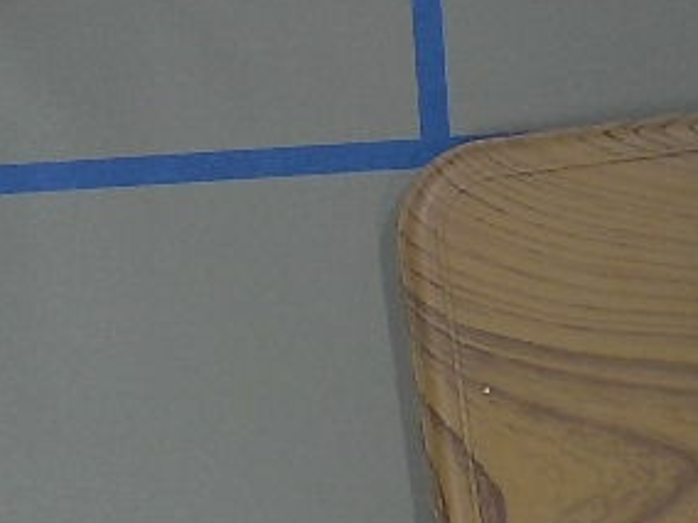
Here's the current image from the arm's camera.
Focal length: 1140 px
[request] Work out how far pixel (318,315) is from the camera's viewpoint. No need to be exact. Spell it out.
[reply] three hundred eighty-four millimetres
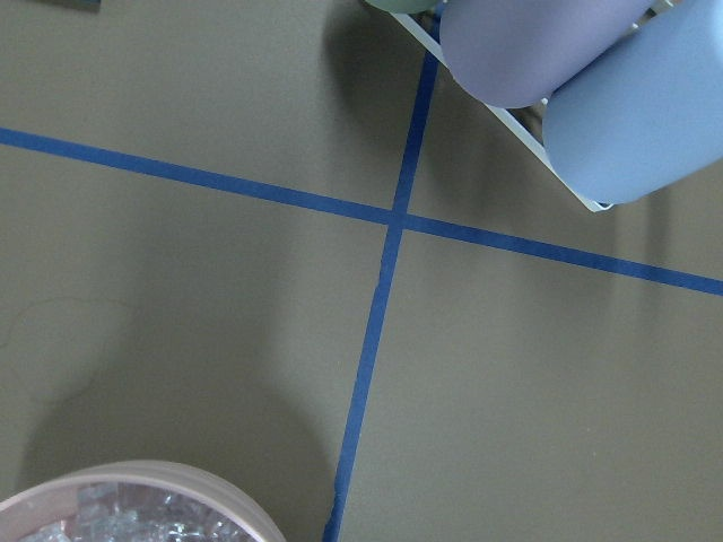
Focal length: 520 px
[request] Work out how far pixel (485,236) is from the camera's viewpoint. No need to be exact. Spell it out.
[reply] three hundred forty-nine millimetres
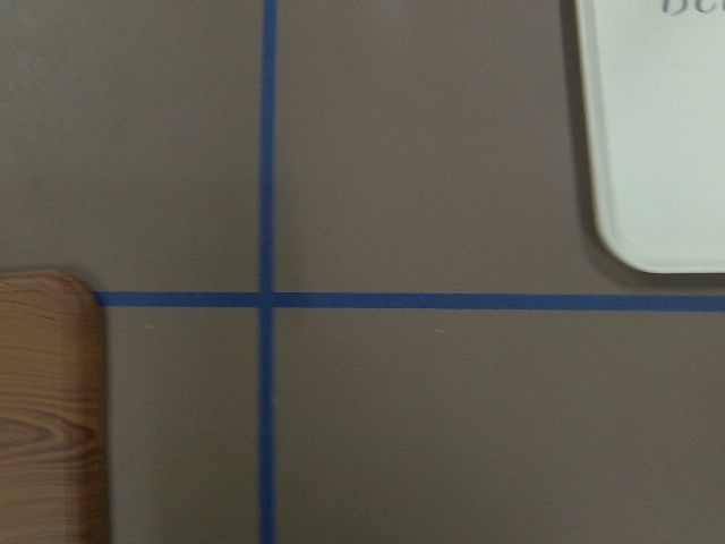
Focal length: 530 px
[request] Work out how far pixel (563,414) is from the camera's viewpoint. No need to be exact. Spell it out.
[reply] three hundred nineteen millimetres
